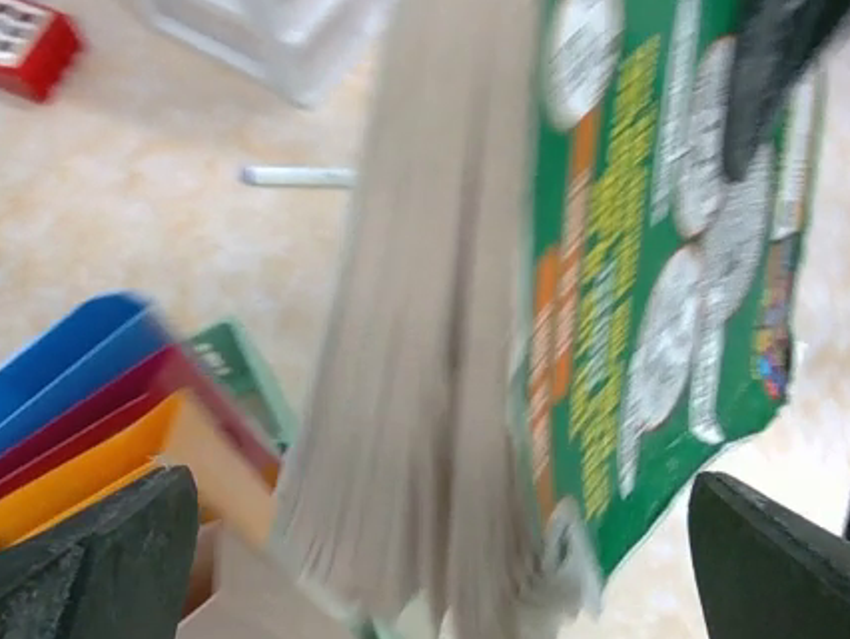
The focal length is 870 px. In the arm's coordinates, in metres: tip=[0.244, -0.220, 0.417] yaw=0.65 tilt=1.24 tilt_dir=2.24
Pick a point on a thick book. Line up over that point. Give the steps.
Thick book: at (559, 344)
Going straight down, the gripper lands at: (435, 496)
Gap right in the image ≈ 0.022 m
Gap up in the image ≈ 0.024 m
Image right, in the arm's axes = (cos(yaw), sin(yaw)) = (cos(0.65), sin(0.65)) = (0.796, 0.605)
Image up, in the arm's axes = (-sin(yaw), cos(yaw)) = (-0.605, 0.796)
Move = gap right × image right + gap up × image up = 0.022 × (0.796, 0.605) + 0.024 × (-0.605, 0.796) = (0.003, 0.032) m
New position = tip + move = (0.244, -0.220) + (0.003, 0.032) = (0.247, -0.188) m
Length of the move = √(0.003² + 0.032²) = 0.032 m
Lined up already (within 0.02 m)? 0.032 ≥ 0.02, so no
